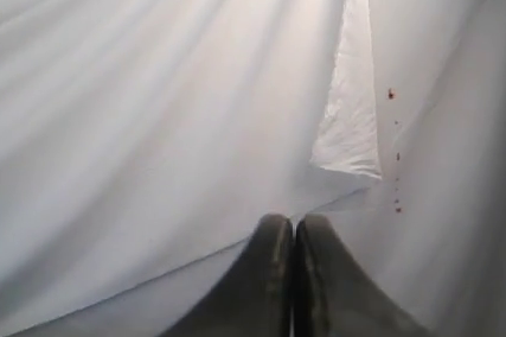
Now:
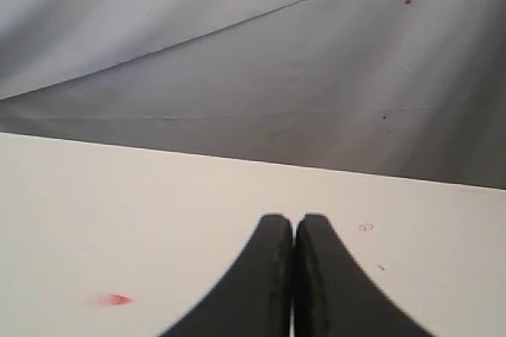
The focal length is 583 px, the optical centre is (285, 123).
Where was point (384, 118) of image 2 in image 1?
hidden
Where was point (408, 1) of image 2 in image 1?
[398, 209]
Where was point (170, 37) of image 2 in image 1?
[172, 261]
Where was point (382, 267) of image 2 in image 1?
out of view
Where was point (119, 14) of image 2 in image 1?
[123, 243]
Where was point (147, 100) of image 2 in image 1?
[150, 326]
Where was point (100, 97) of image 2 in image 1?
[102, 327]
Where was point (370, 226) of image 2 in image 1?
out of view
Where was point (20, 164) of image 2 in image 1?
out of view
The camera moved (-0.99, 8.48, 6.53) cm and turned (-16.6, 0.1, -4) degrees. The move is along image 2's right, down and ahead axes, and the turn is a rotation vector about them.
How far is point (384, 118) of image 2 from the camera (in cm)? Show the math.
In image 1: hidden, so can't triangulate
Estimated depth ≈ 124.6 cm
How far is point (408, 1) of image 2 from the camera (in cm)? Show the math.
In image 1: (398, 209)
Lens distortion: small
Corrected for the turn = (398, 209) rotated by (16.6, -0.1, 4) degrees = (396, 47)
Shift in y = 47 - 1 = 46 px
Pixels from centre = 47 - 123 = -76 px
Depth = (focal length × move down - pixels from centre × move ahead) / shift = (583 × 8.48 - (-76) × 6.53) / 46 = (4943.84 - (-496.28)) / 46 = 5440.12 / 46 = 118.3 cm
